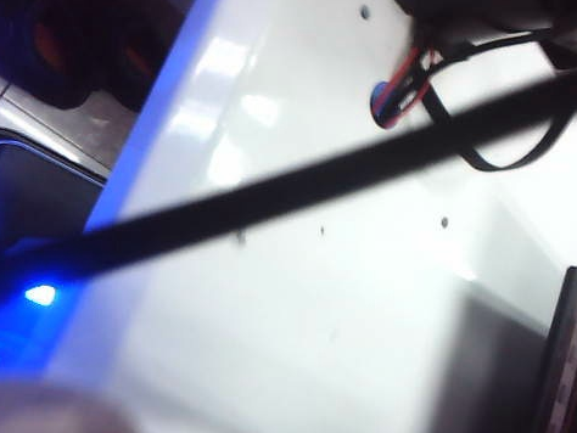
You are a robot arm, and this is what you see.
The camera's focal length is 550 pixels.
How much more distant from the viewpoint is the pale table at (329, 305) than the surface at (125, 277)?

2.2 inches

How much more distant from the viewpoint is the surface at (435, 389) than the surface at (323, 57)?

2.6 inches

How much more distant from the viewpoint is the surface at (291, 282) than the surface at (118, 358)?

1.7 inches

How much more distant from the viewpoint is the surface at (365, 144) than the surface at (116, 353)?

2.6 inches

